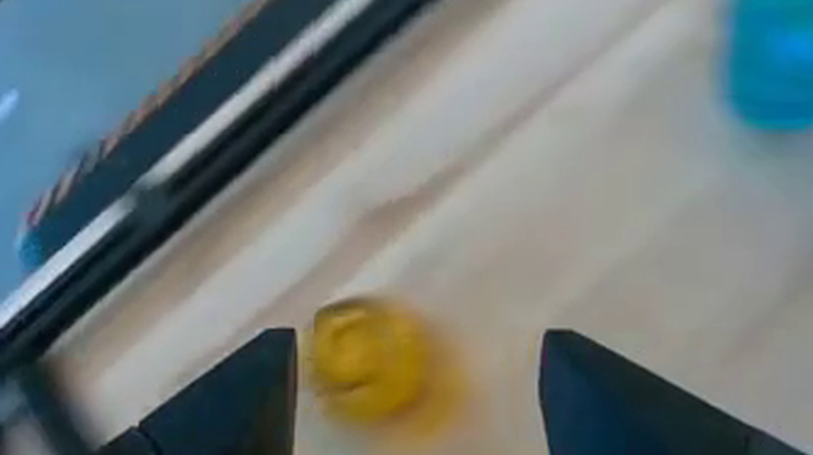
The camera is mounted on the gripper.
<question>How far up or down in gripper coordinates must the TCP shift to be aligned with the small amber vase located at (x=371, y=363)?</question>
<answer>0.108 m down</answer>
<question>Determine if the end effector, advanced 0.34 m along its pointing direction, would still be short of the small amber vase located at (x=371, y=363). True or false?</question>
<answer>false</answer>
